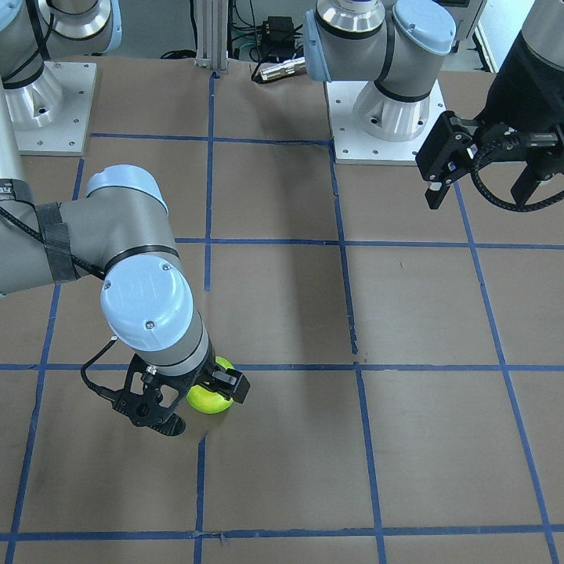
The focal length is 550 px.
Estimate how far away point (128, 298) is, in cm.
46.7
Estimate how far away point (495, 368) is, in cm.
87.1
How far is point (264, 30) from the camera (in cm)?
224.2
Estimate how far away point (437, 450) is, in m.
0.81
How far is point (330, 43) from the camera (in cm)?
91.7
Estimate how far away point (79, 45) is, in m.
0.96
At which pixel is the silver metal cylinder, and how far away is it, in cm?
(287, 67), 118.4 cm
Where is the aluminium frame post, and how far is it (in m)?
(211, 16), 1.090 m
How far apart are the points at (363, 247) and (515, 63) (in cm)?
57.8
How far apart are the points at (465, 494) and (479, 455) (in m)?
0.06
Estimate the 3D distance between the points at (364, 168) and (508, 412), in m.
0.52
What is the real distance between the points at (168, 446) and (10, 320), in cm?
33.0
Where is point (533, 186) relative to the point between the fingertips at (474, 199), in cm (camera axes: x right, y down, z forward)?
4.8, -0.8, -2.3
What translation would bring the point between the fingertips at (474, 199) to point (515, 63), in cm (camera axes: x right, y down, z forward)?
-2.4, -8.1, -13.5
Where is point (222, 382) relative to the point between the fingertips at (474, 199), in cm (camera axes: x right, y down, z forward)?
-26.0, 20.5, 11.5
